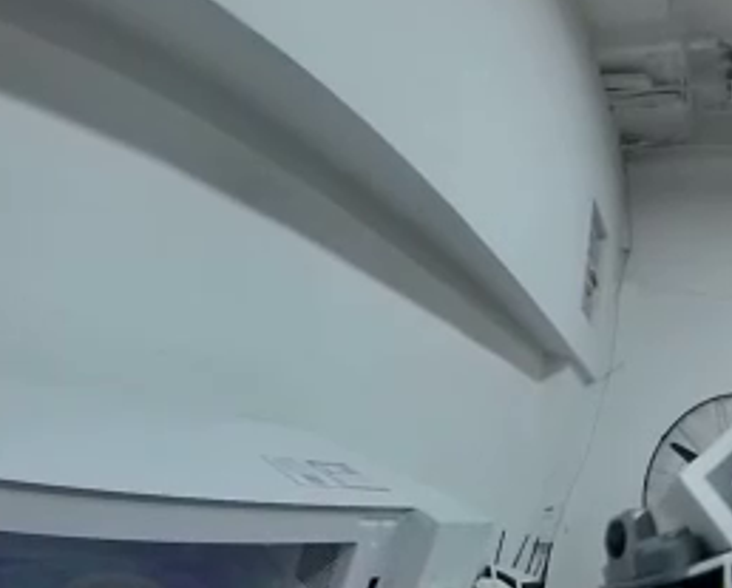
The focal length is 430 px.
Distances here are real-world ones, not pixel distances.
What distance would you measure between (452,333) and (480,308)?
9.06 inches

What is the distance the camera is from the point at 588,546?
2.20 meters

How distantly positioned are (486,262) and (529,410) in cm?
111.6

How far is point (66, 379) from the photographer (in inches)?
19.50

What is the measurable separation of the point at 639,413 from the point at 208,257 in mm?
2689

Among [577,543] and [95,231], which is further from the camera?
[577,543]

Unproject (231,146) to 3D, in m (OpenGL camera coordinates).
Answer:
(-0.229, 0.269, -0.740)

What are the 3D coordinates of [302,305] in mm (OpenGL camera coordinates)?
(-129, -21, -872)

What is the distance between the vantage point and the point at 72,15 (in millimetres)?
506

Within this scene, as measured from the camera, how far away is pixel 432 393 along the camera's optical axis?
130.8 centimetres

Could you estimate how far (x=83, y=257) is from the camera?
0.53 metres

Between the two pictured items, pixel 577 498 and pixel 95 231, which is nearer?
pixel 95 231

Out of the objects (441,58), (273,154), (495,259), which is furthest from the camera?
(495,259)

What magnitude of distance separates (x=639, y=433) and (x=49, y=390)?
2899 millimetres

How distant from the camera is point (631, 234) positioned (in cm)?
289.7

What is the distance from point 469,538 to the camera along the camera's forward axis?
0.31m

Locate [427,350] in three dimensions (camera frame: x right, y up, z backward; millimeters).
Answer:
(182, -164, -1274)

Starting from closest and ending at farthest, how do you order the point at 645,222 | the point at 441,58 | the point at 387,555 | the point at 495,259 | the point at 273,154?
the point at 387,555, the point at 273,154, the point at 441,58, the point at 495,259, the point at 645,222

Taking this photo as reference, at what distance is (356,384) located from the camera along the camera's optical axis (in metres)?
1.01

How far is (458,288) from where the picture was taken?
1.42 metres

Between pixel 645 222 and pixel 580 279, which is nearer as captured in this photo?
pixel 580 279

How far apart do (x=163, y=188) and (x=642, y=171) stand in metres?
3.40

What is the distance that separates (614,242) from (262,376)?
2588mm
